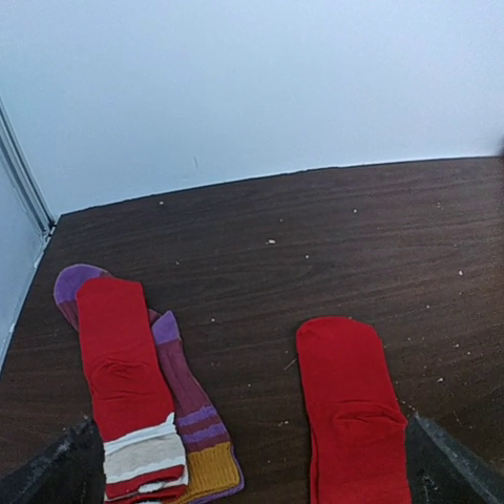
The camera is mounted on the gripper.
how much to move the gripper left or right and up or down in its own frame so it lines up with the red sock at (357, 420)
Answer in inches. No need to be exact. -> 3 inches to the right, 6 inches down
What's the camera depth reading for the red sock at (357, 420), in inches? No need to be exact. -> approximately 11 inches
